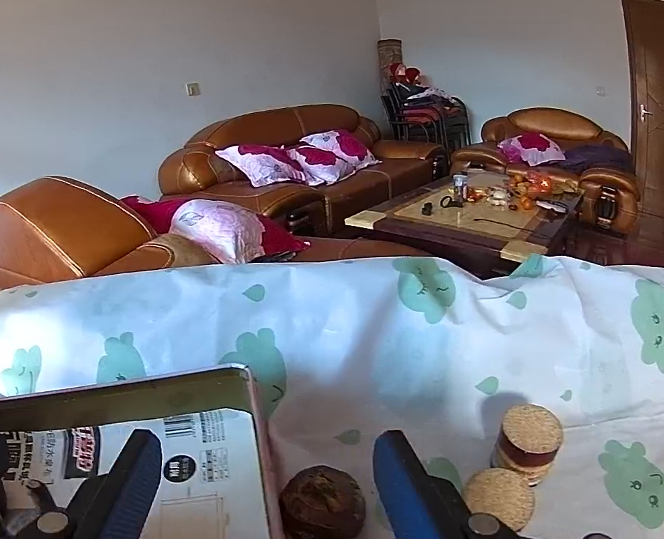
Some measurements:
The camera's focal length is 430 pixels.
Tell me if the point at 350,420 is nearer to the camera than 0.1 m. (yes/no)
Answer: no
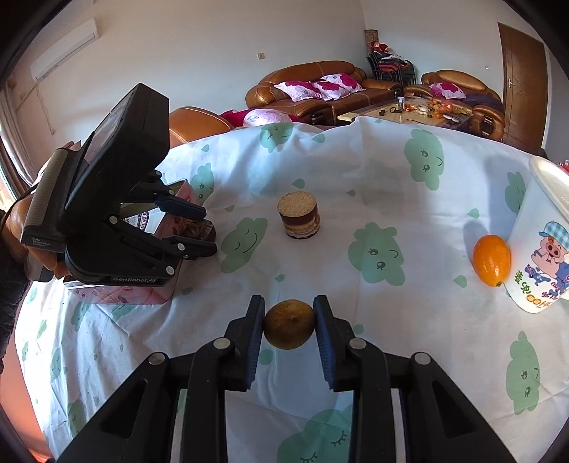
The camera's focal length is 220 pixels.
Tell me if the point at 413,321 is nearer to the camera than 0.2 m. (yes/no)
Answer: yes
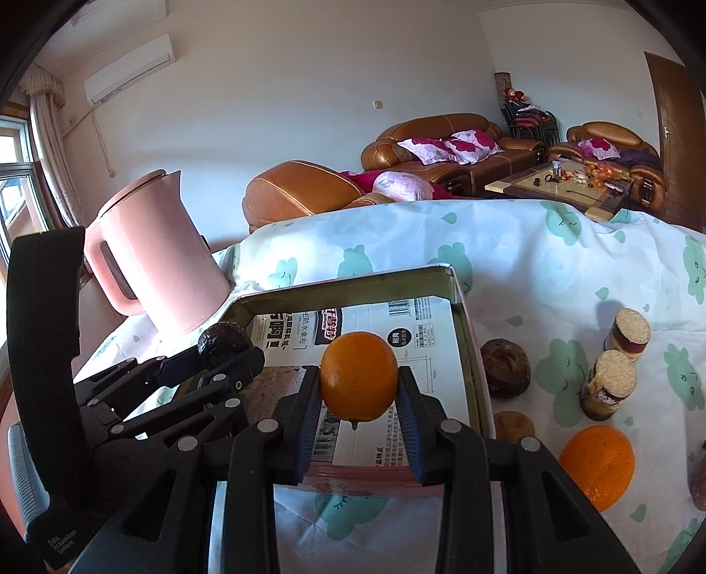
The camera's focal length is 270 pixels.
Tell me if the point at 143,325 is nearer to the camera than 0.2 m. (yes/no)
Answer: no
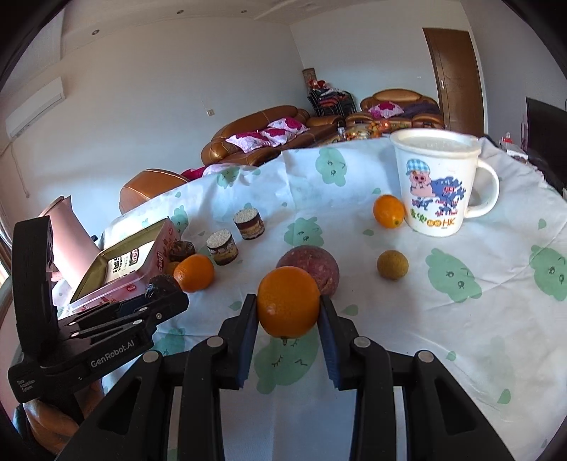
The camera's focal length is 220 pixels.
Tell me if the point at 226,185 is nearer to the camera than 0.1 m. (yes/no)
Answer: no
